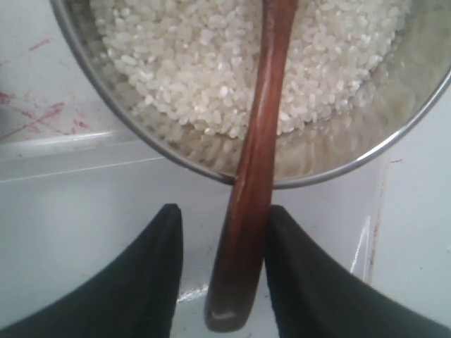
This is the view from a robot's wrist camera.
<question>How far the fingers are from the wooden spoon at [237, 269]? Reply in plain English.</question>
<answer>1.3 centimetres in a straight line.</answer>
